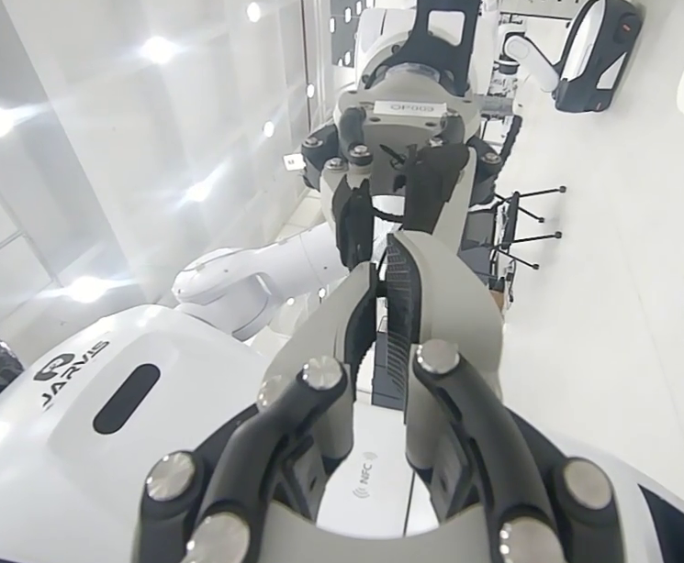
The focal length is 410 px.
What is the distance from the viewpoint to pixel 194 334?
0.458 m

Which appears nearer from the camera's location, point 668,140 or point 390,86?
point 390,86

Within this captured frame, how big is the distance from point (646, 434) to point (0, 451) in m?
1.919

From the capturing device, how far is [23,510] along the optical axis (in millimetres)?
341

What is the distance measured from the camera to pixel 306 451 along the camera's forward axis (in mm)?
88

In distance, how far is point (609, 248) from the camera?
2.187 m

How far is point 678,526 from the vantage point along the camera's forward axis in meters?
0.425

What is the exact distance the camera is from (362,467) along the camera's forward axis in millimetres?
380

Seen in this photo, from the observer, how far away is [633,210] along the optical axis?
1972 millimetres

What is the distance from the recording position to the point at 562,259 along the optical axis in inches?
117.50

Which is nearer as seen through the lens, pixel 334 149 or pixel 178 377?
pixel 334 149

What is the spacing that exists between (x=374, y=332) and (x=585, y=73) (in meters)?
3.062

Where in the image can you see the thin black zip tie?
(384, 210)

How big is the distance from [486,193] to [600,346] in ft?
7.594

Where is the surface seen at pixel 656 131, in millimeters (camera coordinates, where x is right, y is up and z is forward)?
(1572, 750, 1849)

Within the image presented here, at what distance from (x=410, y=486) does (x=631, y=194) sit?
91.39 inches

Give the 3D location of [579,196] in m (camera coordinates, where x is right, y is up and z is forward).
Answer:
(1.769, 0.634, 2.828)

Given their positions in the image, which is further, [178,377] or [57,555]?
[178,377]
